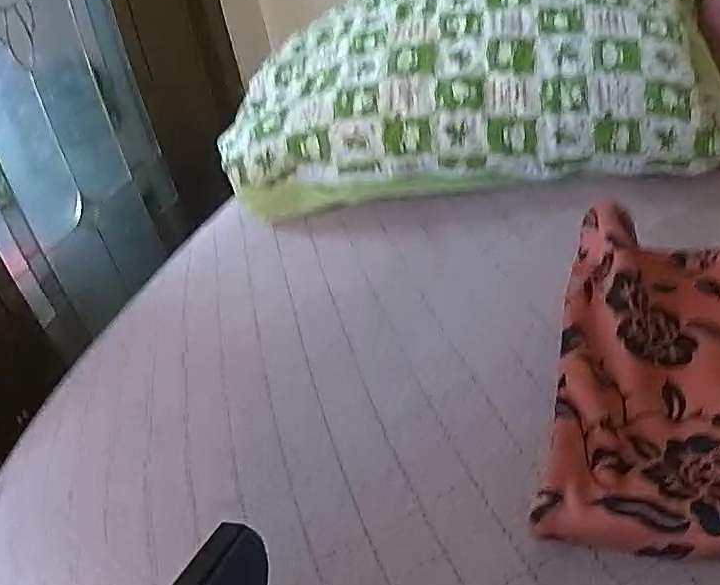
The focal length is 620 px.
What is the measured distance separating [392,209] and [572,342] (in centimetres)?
32.9

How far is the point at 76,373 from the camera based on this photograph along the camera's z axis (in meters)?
0.57

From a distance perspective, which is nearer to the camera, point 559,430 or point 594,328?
point 559,430

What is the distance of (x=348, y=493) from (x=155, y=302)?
0.36 metres

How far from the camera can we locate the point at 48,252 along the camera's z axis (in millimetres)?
920

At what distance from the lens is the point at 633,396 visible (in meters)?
0.33

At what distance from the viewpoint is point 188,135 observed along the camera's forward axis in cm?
114.5

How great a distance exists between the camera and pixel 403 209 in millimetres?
645

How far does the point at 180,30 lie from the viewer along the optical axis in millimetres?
1075

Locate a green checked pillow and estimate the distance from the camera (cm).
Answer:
[495, 76], 55.7 cm

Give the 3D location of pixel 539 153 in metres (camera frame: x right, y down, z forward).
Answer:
(0.167, -0.136, 0.562)

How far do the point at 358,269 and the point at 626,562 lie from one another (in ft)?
1.20

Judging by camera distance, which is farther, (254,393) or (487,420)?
(254,393)

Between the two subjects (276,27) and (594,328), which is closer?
(594,328)

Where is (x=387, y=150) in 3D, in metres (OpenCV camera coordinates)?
(0.023, -0.138, 0.592)

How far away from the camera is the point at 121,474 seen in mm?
436

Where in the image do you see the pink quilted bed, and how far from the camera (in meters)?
(346, 465), 0.385 meters

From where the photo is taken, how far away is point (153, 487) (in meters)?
0.41

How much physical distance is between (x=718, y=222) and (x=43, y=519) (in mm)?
642
